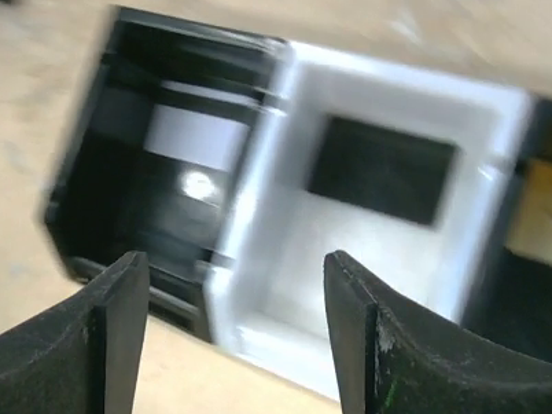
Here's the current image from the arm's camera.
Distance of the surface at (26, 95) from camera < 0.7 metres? yes
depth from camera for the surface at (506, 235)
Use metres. approx. 0.257 metres
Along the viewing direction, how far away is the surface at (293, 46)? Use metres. approx. 0.292 metres
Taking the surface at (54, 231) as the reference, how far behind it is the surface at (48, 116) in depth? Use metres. approx. 0.097 metres
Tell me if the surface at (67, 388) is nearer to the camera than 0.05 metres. no
